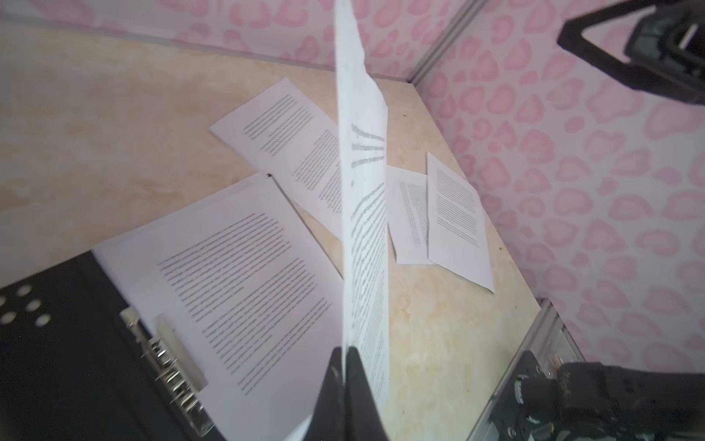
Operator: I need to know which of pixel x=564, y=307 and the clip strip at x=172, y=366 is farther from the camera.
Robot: pixel x=564, y=307
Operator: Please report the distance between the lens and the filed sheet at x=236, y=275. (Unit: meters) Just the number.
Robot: 0.302
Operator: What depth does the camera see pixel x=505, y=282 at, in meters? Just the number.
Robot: 0.602
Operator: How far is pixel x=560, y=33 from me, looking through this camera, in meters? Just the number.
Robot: 0.195
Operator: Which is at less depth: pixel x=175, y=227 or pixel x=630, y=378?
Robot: pixel x=175, y=227
